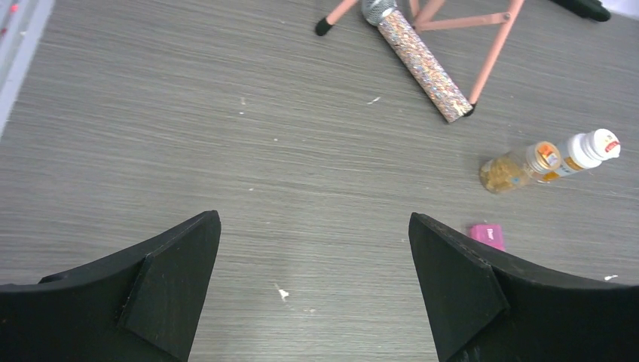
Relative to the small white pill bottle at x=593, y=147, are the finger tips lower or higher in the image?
lower
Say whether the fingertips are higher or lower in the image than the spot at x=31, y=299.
higher
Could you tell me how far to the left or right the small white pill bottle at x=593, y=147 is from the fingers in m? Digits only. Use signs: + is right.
0.357
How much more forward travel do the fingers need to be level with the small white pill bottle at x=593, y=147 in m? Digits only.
0.218
